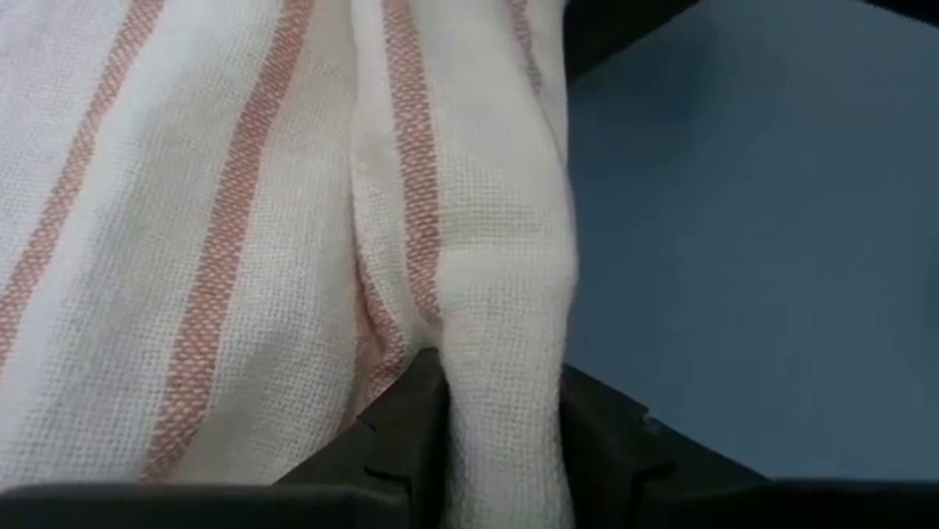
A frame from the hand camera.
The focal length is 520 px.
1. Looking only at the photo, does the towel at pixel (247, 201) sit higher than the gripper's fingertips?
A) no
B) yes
B)
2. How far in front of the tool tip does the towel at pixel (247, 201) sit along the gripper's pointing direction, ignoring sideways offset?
0.3 in
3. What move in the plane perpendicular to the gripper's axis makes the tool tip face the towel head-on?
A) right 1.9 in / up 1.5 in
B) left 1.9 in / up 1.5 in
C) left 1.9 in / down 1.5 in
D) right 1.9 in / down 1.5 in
B)
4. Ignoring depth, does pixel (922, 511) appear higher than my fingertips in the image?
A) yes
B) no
B)
